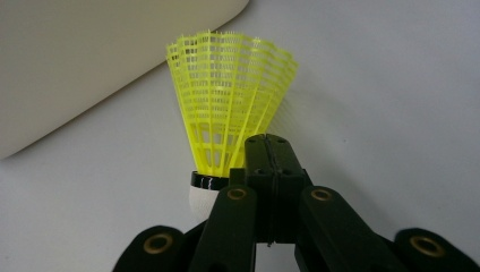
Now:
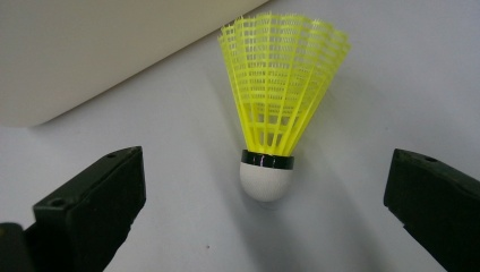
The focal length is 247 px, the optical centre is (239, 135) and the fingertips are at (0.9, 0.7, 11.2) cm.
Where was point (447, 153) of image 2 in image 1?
[402, 163]
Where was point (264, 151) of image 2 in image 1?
[212, 173]
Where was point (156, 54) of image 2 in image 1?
[115, 82]
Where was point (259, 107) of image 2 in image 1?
[205, 127]
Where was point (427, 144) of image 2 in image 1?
[383, 155]
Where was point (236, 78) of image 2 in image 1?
[181, 98]
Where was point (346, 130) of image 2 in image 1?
[304, 145]
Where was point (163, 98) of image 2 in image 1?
[126, 124]
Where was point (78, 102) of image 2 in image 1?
[41, 133]
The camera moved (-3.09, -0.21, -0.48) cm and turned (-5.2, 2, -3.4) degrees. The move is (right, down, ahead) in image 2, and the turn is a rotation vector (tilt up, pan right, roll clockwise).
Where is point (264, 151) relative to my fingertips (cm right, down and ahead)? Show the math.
Same point in image 1: (212, 173)
Lens distortion: small
Corrected for the turn = (212, 173) rotated by (5.2, -2, 3.4) degrees = (202, 149)
Disparity in x = 202 − 264 = -62 px
Pixels from centre = 202 − 239 = -37 px
Depth = (focal length × move right − pixels from centre × move ahead) ÷ disparity = (247 × (-3.09) − (-37) × (-0.48)) ÷ (-62) = (-763.23 − 17.76) ÷ (-62) = -780.99 ÷ (-62) = 12.6 cm
Right of the camera = (x − centre x) × depth ÷ focal length = (264 − 239) × 12.6 ÷ 247 = 1.3 cm
Down from the camera = (y − centre y) × depth ÷ focal length = (151 − 135) × 12.6 ÷ 247 = 0.8 cm
From the fingertips = (right, down, depth) − fingertips = (1.3, 0.8, 12.6) − (0.9, 0.7, 11.2) = (0.4, 0.1, 1.4) cm
If I closed now, would that point be between the fingertips? maybe
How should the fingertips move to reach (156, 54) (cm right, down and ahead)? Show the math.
Same point in image 1: (115, 82)
Lens distortion: small
Corrected for the turn = (115, 82) rotated by (5.2, -2, 3.4) degrees = (105, 49)
Disparity in x = 105 − 156 = -51 px
Pixels from centre = 105 − 239 = -134 px
Depth = (focal length × move right − pixels from centre × move ahead) ÷ disparity = (247 × (-3.09) − (-134) × (-0.48)) ÷ (-51) = (-763.23 − 64.32) ÷ (-51) = -827.55 ÷ (-51) = 16.2 cm
Right of the camera = (x − centre x) × depth ÷ focal length = (156 − 239) × 16.2 ÷ 247 = -5.4 cm
Down from the camera = (y − centre y) × depth ÷ focal length = (54 − 135) × 16.2 ÷ 247 = -5.3 cm
From the fingertips = (right, down, depth) − fingertips = (-5.4, -5.3, 16.2) − (0.9, 0.7, 11.2) = (-6.3, -6.0, 5.0) cm
If I closed now, would that point be between the fingertips? no
